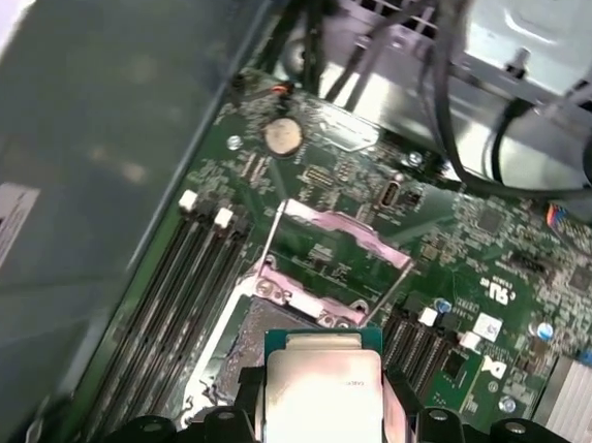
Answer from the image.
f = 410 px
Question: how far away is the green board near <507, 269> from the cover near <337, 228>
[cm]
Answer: 9.6

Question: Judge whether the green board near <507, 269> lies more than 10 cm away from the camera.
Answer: yes

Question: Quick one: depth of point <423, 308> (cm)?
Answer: 20.4

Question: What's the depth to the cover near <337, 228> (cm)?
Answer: 22.5

